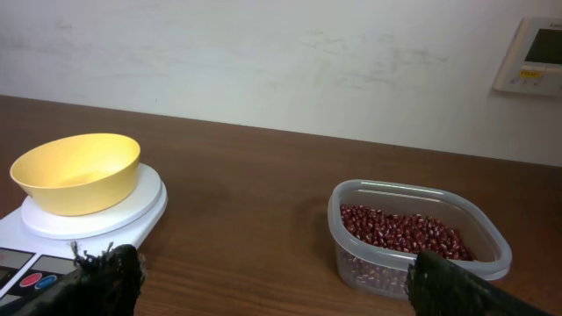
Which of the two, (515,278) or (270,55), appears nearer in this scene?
(515,278)

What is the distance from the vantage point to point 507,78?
20.37 inches

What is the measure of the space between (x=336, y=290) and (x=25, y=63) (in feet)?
2.66

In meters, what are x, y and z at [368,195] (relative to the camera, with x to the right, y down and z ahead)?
(0.105, 0.044, 0.332)

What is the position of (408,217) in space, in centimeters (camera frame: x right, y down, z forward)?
(15.2, 7.0, 33.1)

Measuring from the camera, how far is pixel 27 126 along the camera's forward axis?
1.824 ft

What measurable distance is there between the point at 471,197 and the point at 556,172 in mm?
269

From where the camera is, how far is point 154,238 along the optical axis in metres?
0.33

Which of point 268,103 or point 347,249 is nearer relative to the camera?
point 347,249

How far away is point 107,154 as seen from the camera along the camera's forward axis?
14.38 inches

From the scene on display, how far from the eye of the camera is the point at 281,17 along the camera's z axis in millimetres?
532

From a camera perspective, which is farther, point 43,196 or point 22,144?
point 22,144

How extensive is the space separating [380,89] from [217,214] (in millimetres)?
403

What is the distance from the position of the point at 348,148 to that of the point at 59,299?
21.87 inches

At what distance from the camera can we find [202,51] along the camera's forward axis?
580 millimetres

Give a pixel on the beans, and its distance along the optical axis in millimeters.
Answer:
(446, 242), 298 millimeters

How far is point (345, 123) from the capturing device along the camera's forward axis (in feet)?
2.00

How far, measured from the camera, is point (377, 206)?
33.7 centimetres
